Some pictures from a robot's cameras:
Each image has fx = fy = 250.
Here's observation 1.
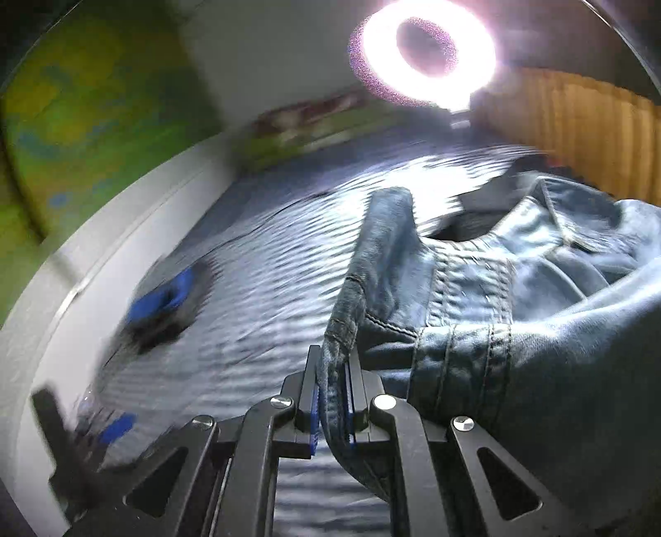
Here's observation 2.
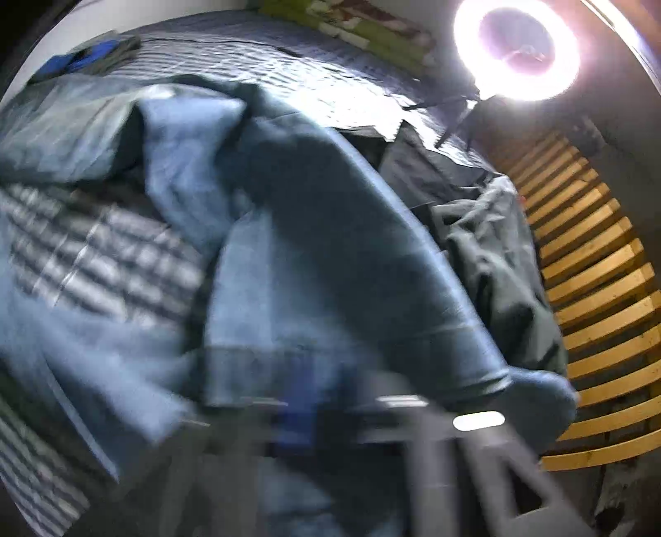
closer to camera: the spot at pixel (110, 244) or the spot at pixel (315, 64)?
the spot at pixel (110, 244)
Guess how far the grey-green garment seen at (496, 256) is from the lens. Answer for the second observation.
7.1 inches
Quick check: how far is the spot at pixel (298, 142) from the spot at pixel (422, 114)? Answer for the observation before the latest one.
26.3 inches
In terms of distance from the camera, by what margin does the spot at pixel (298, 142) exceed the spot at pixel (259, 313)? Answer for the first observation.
31.6 inches
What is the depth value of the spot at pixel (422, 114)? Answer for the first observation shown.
40.3 inches
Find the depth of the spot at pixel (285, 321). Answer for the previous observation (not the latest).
14.9 inches
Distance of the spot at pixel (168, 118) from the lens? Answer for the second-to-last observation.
37.1 inches
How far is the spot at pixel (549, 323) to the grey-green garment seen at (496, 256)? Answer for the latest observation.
3.7 inches
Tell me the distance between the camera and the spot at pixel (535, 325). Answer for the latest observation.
5.8 inches
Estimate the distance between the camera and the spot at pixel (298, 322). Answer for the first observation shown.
14.5 inches
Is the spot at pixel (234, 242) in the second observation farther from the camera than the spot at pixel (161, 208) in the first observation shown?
no
